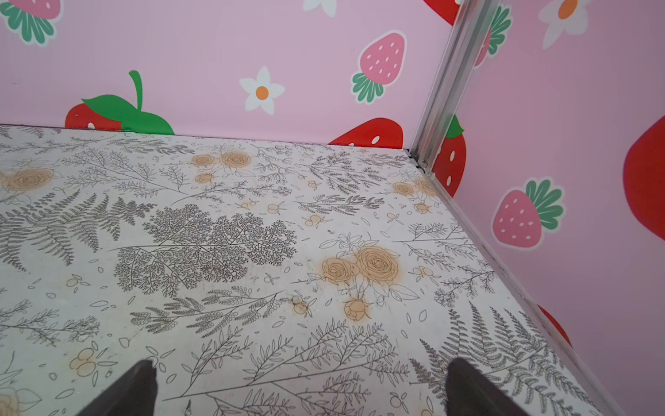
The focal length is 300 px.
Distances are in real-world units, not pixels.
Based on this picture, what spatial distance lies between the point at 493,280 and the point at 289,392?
21.7cm

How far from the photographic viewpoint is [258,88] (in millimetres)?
425

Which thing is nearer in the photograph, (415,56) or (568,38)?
(568,38)

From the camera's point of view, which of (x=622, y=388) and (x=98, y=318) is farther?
(x=622, y=388)

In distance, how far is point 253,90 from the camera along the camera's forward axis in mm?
425

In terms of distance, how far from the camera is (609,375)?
0.272 meters

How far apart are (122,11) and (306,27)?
0.231 metres

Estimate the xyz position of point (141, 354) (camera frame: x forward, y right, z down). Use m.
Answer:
(0.180, -0.125, 0.089)

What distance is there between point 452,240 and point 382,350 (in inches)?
6.36

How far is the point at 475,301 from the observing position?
276 mm

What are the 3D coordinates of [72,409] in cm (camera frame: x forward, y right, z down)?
(15.1, -14.6, 10.6)

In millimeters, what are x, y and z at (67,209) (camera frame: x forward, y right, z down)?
(258, -255, 1)

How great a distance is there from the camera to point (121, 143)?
36.0 cm

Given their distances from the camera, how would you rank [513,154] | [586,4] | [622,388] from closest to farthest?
[622,388] < [586,4] < [513,154]

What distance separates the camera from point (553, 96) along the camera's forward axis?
33.0cm

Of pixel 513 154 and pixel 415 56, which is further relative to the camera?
pixel 415 56

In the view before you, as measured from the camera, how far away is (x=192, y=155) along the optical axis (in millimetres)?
370

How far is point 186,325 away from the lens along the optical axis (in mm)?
201

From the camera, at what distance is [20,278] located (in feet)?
0.651

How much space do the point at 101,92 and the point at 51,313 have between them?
321 millimetres

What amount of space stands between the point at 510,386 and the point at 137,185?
1.228 ft

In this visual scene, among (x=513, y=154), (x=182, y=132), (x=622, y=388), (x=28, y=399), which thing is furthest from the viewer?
(x=182, y=132)

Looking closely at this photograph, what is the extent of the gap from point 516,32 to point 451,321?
32.6 cm
